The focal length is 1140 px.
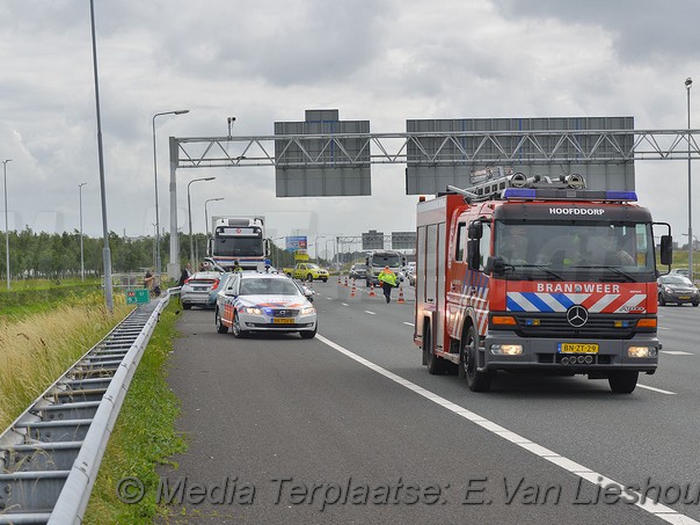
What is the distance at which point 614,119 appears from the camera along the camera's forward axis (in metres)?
53.6

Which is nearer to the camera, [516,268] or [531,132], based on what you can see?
[516,268]

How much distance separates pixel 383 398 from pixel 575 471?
5348mm

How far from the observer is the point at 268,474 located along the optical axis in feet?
28.8

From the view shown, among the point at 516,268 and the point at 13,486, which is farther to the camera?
the point at 516,268

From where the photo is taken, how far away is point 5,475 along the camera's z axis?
6.15m

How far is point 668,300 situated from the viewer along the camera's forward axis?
48048mm

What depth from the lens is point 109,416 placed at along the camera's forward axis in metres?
8.07

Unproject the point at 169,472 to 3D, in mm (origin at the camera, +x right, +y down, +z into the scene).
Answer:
(-1408, 1639, 8903)

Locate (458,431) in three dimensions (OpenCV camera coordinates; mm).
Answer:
(1049, 1638, 11048)

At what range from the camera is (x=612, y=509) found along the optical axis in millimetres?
7456

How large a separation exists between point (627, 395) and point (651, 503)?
7019 millimetres

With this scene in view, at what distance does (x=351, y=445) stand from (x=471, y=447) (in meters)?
1.06

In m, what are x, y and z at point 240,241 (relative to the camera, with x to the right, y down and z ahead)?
(-4.87, -0.93, 50.71)

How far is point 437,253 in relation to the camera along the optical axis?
1668 centimetres

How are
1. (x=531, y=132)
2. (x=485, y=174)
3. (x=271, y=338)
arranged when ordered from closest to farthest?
(x=485, y=174), (x=271, y=338), (x=531, y=132)

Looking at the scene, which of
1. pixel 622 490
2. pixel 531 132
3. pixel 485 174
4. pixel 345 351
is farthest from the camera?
pixel 531 132

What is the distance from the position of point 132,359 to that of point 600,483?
595 centimetres

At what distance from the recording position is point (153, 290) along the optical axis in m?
48.3

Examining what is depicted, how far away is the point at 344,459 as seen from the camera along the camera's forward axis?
9445 mm

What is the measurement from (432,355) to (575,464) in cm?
792

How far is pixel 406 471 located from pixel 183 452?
6.91 feet
